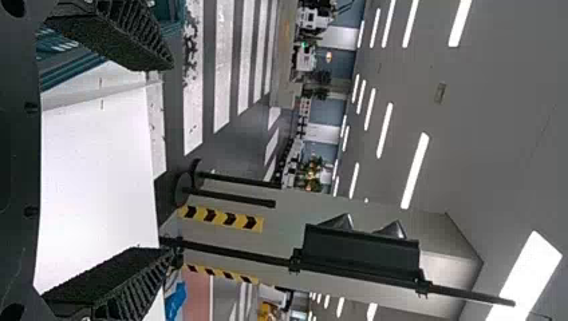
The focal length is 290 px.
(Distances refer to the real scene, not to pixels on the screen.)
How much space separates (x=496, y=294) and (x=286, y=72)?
612.6 centimetres

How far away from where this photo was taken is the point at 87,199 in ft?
1.711

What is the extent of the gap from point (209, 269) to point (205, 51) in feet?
6.963

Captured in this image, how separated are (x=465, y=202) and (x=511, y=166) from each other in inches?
26.11

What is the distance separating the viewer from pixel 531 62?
223.8cm

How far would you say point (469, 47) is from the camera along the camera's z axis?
10.612ft

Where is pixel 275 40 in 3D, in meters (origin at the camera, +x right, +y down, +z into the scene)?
(-0.190, -2.547, 6.216)

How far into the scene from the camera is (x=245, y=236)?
2.723 metres

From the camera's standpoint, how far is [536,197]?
1978mm

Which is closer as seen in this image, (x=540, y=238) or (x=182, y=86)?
(x=540, y=238)

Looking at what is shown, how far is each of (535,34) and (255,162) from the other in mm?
4764

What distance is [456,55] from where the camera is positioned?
3.552 meters

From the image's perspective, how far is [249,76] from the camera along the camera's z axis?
4.562 m

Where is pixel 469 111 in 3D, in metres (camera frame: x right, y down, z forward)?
(1.941, -0.499, 3.019)

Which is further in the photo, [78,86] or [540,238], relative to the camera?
[540,238]

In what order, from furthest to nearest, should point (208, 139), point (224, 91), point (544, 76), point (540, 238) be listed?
point (224, 91)
point (208, 139)
point (544, 76)
point (540, 238)

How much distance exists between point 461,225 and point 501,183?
2.177 ft

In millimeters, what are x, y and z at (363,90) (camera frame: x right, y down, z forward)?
(2770, -2408, 10109)

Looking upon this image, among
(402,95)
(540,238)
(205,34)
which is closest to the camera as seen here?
(540,238)

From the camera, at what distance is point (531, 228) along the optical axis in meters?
1.979

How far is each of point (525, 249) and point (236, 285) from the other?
5428 millimetres

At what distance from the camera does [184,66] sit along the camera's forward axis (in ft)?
7.791

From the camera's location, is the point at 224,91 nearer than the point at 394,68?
Yes
